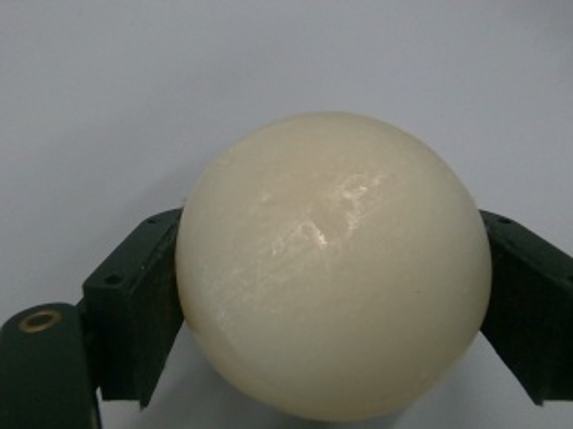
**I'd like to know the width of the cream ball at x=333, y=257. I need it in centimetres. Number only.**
6.0

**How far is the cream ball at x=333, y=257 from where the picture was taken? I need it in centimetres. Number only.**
6.9

